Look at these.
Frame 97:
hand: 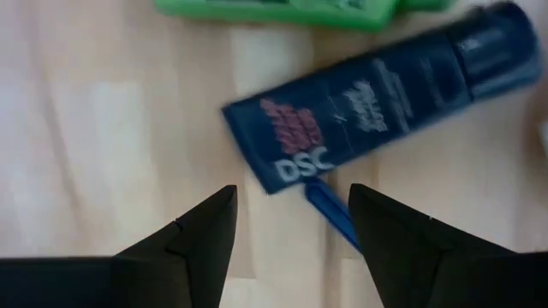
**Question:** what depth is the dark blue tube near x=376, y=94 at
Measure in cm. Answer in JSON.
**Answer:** {"estimate_cm": 9.3}

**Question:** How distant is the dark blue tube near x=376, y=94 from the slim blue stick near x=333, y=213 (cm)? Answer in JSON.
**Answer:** {"estimate_cm": 5.7}

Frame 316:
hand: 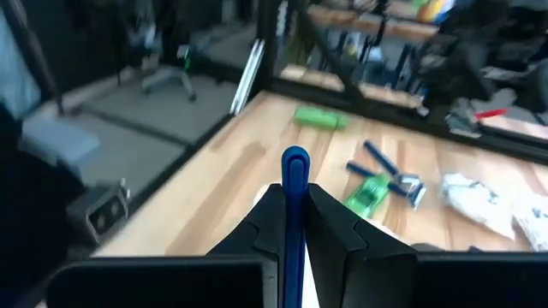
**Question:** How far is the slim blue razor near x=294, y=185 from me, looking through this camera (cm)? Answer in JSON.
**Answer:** {"estimate_cm": 9.8}

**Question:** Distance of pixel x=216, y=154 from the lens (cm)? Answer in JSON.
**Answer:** {"estimate_cm": 44.4}

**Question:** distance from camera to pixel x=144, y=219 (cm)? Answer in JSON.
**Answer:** {"estimate_cm": 33.4}

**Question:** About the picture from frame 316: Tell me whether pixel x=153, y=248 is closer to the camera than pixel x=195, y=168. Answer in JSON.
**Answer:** {"estimate": true}

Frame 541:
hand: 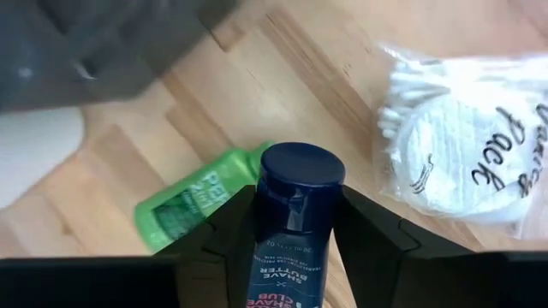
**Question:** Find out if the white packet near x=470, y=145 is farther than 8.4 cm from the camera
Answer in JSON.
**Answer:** {"estimate": true}

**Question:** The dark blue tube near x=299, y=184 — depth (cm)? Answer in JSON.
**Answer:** {"estimate_cm": 8.3}

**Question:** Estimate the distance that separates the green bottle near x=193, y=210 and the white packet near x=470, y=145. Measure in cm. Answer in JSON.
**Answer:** {"estimate_cm": 13.8}

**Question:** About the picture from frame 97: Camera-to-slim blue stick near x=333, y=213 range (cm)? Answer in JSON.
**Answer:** {"estimate_cm": 12.4}

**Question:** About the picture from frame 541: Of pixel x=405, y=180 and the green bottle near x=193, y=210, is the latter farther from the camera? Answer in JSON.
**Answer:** {"estimate": true}

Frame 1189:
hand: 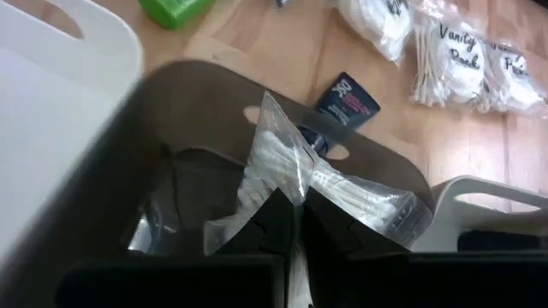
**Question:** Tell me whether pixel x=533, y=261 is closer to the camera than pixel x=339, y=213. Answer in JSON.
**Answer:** {"estimate": true}

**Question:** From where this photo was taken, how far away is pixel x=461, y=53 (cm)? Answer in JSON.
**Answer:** {"estimate_cm": 25.3}

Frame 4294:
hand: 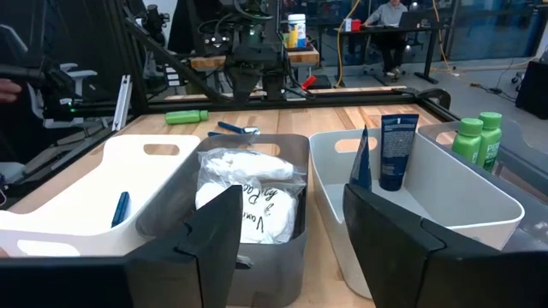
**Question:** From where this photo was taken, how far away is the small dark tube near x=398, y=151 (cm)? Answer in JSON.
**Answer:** {"estimate_cm": 35.2}

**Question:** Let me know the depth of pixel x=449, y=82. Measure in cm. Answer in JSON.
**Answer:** {"estimate_cm": 398.8}

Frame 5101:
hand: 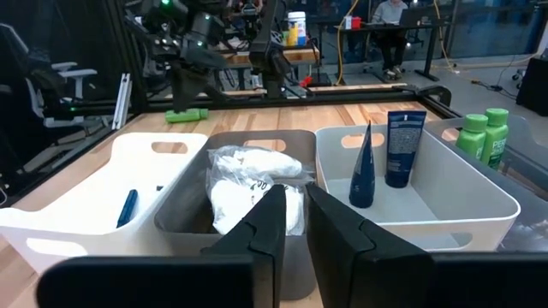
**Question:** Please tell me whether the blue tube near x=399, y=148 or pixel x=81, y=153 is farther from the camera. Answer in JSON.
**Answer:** {"estimate": "pixel x=81, y=153"}

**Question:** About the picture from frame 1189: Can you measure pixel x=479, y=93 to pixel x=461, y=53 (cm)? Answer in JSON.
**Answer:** {"estimate_cm": 4.2}

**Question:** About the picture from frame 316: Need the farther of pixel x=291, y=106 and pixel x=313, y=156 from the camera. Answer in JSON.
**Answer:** {"estimate": "pixel x=291, y=106"}

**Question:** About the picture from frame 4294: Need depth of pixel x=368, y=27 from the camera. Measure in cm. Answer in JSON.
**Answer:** {"estimate_cm": 344.6}

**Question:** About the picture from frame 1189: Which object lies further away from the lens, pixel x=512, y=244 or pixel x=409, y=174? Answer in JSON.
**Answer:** {"estimate": "pixel x=512, y=244"}

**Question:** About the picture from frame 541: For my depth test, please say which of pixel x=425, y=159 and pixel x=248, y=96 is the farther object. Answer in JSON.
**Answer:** {"estimate": "pixel x=248, y=96"}

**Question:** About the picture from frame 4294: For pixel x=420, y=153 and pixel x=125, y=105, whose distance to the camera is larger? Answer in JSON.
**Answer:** {"estimate": "pixel x=125, y=105"}

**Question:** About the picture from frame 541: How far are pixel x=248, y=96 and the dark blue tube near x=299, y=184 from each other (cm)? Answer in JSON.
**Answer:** {"estimate_cm": 10.0}

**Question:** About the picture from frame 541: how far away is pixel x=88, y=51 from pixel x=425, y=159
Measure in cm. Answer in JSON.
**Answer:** {"estimate_cm": 21.3}

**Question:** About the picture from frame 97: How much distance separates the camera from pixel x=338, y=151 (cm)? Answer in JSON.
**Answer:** {"estimate_cm": 10.5}

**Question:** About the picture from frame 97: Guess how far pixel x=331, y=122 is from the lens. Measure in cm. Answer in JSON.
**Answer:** {"estimate_cm": 10.2}

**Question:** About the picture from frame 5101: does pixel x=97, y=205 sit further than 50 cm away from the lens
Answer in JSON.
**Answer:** {"estimate": false}

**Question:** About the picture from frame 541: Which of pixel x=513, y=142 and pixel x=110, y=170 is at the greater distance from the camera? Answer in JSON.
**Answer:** {"estimate": "pixel x=110, y=170"}

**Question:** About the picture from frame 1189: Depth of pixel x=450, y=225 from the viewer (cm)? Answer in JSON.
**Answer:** {"estimate_cm": 21.7}

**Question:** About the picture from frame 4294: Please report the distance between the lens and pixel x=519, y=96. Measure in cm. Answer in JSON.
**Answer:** {"estimate_cm": 300.0}

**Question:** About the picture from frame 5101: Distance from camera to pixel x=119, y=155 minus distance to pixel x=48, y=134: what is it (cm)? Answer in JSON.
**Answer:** {"estimate_cm": -230.8}

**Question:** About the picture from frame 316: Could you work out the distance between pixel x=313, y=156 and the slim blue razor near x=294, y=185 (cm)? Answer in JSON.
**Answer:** {"estimate_cm": 37.1}

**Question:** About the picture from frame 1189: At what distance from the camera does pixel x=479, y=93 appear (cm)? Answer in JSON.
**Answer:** {"estimate_cm": 26.3}

